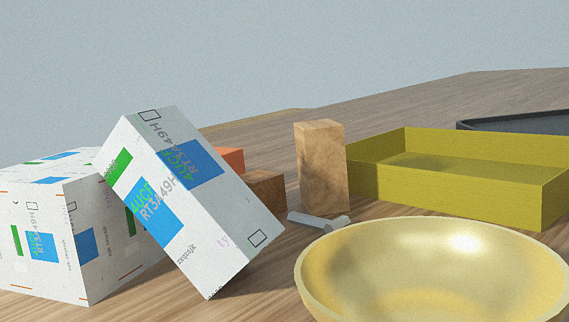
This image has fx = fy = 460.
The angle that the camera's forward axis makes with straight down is 77°.
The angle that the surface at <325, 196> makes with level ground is 90°.
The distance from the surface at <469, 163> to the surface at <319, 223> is 215 mm.
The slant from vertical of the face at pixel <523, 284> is 39°.
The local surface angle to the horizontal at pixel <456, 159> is 2°.
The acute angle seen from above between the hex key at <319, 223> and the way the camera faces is 44°.
